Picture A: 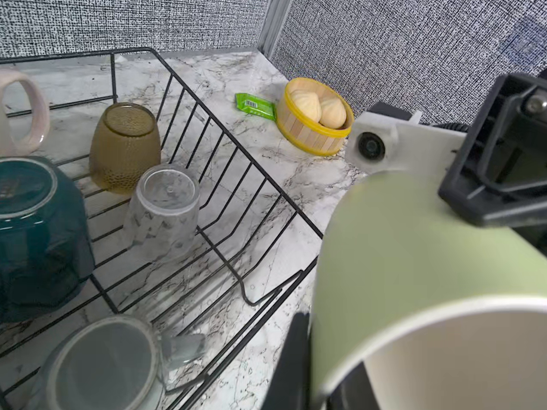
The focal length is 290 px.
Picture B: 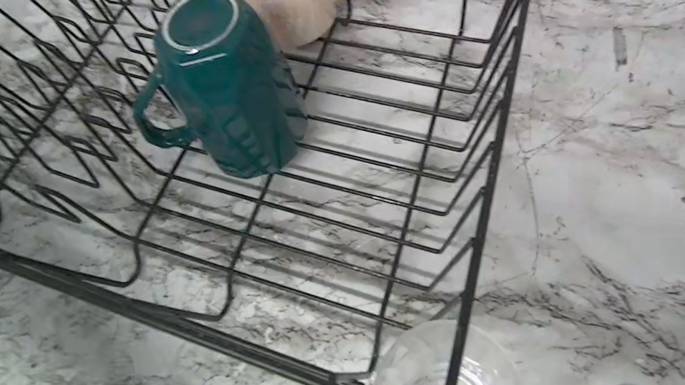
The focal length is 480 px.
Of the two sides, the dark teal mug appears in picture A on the left.
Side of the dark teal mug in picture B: left.
